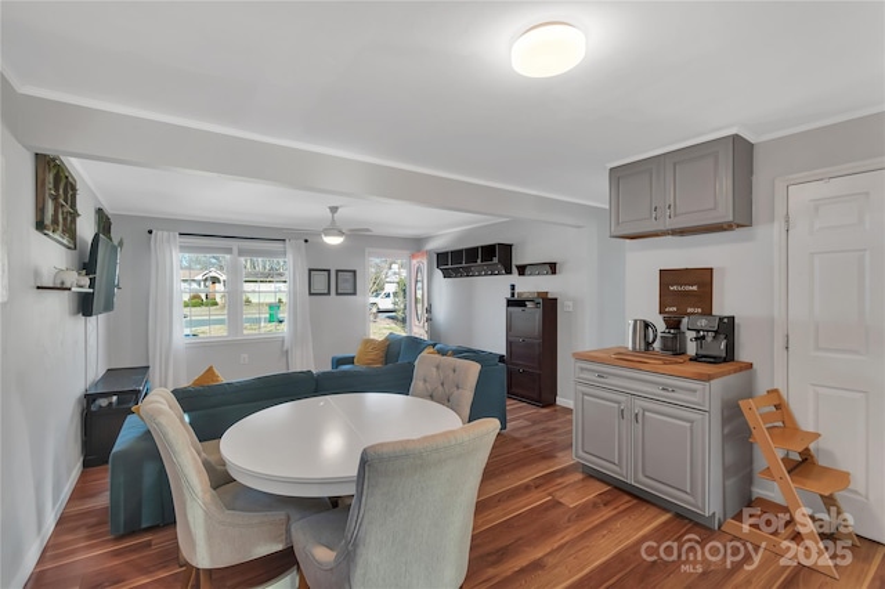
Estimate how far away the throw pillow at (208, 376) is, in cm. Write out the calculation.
Opposite edges: (190, 386), (213, 365)
Actual size ≈ 22.2 cm
Apparent size = √((213 - 190)² + (386 - 365)²) = 31 px
Focal length ≈ 420 px
Depth = focal length × actual size / apparent size = 420 × 22.2 / 31 = 300.8 cm
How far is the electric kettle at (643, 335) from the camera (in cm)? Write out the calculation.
Opposite edges: (642, 318), (642, 351)
Actual size ≈ 24.2 cm
Apparent size = 351 - 318 = 33 px
Depth = focal length × actual size / apparent size = 420 × 24.2 / 33 = 308.0 cm
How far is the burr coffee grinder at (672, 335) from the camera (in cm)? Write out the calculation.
Opposite edges: (673, 315), (673, 354)
Actual size ≈ 27.6 cm
Apparent size = 354 - 315 = 39 px
Depth = focal length × actual size / apparent size = 420 × 27.6 / 39 = 297.2 cm
